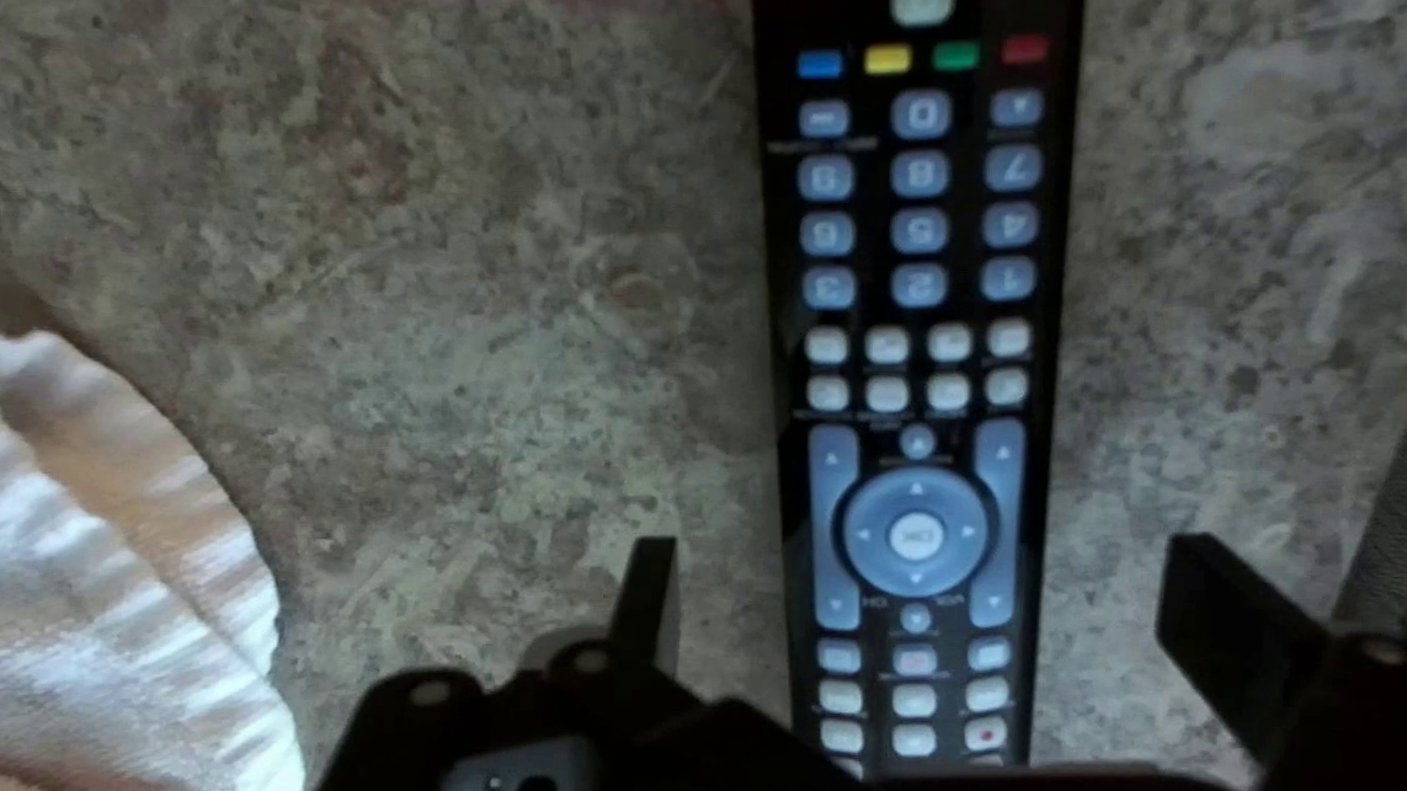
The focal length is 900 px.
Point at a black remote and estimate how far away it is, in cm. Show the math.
Pixel: (917, 370)
Edges: (784, 387), (1054, 387)
Apparent size = 1054 − 784 = 270 px
Real size ≈ 4.4 cm
Depth = focal length × real size ÷ apparent size = 900 × 4.4 ÷ 270 = 14.7 cm
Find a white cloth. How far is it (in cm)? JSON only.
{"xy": [124, 591], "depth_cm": 16.8}
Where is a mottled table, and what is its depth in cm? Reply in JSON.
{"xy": [456, 309], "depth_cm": 17.2}
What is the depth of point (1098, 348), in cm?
17.0
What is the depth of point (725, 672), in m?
0.203
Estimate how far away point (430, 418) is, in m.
0.181
